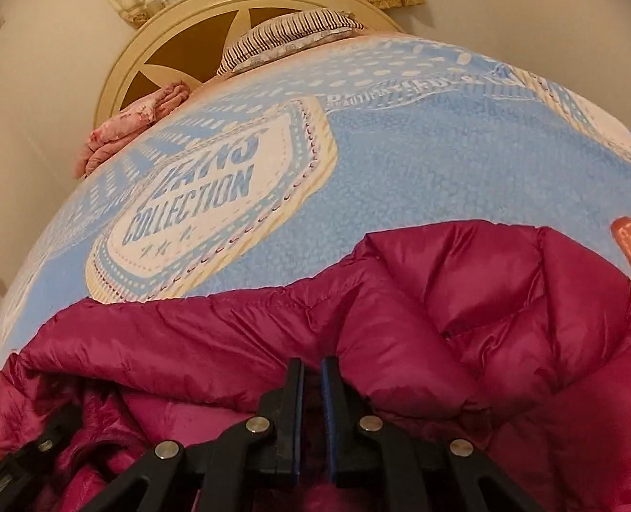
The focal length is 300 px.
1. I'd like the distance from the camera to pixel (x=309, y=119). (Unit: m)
Depth: 0.301 m.
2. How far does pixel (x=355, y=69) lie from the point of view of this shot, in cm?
42.3 cm or so.
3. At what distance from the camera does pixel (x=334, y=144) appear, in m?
About 0.238 m.
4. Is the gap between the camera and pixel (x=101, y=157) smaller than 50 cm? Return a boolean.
false
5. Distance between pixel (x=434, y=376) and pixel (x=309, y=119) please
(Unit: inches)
Best guess: 11.7 in.
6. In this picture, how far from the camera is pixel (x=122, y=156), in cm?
73.4 cm or so.
